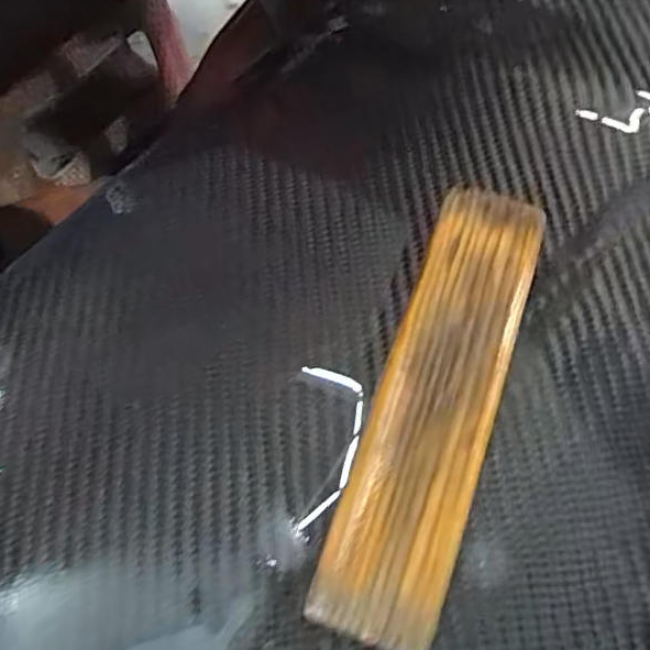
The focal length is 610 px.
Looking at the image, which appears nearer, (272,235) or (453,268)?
(453,268)

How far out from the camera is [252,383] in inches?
12.38

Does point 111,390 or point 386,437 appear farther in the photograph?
point 111,390

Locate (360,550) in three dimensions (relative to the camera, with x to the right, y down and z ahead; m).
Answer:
(0.010, 0.065, 0.176)

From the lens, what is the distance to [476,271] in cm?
21.2

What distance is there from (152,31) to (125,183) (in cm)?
34.5

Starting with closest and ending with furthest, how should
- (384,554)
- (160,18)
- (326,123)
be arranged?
1. (384,554)
2. (326,123)
3. (160,18)

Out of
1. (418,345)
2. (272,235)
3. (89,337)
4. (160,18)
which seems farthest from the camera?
(160,18)

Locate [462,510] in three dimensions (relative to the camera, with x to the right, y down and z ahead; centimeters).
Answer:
(4.1, 5.5, 18.2)

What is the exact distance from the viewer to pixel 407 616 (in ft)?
0.56

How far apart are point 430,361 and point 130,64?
2.257 feet

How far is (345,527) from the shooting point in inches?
7.02

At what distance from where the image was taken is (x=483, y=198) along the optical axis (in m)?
0.23

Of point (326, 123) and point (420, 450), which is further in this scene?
point (326, 123)

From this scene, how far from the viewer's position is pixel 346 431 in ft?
0.96

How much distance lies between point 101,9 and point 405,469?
413 mm

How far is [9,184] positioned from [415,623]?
489 mm

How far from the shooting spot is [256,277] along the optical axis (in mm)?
329

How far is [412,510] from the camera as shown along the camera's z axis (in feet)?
0.59

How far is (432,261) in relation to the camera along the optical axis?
0.21m

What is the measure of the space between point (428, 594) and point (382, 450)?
1.64 inches

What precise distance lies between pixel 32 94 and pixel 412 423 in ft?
1.42

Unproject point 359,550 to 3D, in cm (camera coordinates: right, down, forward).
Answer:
(1.0, 6.5, 17.6)
